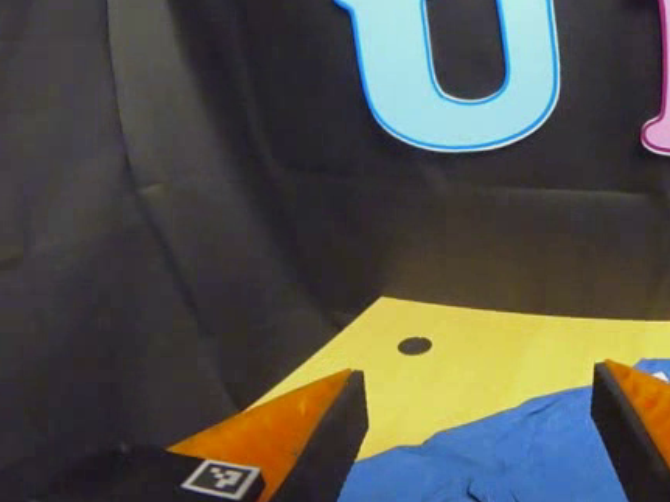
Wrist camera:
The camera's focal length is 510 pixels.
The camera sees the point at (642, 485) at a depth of 9.0 cm.
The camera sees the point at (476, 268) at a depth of 76.4 cm.
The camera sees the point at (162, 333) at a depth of 91.8 cm.
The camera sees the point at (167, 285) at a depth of 91.3 cm.
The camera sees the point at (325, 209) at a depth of 85.6 cm.
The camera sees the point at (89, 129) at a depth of 77.9 cm.
